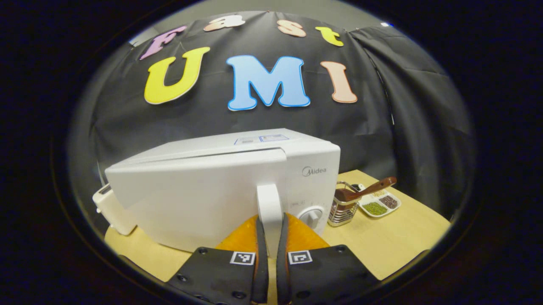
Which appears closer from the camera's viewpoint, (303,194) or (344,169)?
(303,194)

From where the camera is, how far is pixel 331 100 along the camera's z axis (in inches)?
22.97

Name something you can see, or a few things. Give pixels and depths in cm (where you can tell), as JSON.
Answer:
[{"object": "wooden spoon", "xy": [373, 187], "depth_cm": 22.1}, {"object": "wooden table", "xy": [403, 241]}, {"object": "white microwave", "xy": [203, 190], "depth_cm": 14.7}, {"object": "small white appliance", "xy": [111, 207]}, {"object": "wire basket", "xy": [344, 212]}]

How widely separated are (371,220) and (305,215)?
0.302 metres

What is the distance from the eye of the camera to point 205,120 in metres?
0.490

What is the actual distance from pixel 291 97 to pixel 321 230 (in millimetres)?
565

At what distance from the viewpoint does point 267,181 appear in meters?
0.154

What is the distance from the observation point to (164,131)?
44.2cm

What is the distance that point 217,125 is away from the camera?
0.509 meters

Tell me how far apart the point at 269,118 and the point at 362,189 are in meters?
0.500

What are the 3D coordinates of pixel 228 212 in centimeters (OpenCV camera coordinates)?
(-5.9, 8.8, 16.0)

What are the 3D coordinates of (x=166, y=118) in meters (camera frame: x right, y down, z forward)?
(-0.453, -0.177, 0.431)

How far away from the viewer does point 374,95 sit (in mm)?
623

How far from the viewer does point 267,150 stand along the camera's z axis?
0.173 metres

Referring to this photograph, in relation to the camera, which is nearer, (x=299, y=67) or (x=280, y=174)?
(x=280, y=174)

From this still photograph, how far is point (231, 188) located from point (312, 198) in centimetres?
10.7

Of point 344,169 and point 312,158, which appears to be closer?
point 312,158

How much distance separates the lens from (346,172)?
0.636 meters
